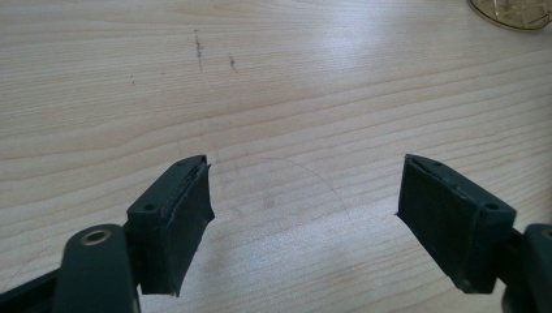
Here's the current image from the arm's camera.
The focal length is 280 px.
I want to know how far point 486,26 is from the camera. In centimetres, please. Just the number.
23.1
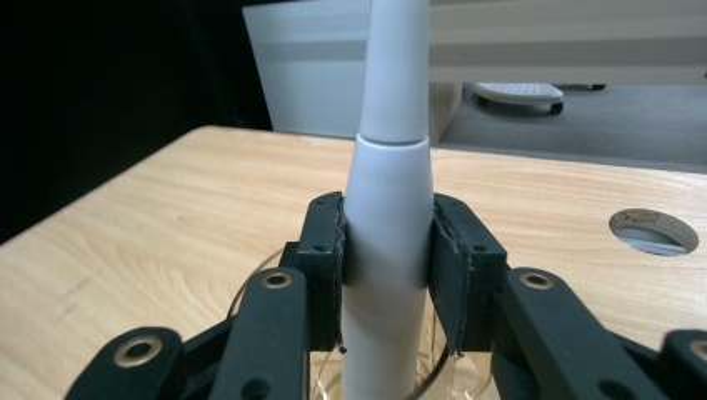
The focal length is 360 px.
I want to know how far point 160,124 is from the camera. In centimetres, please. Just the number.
131.1
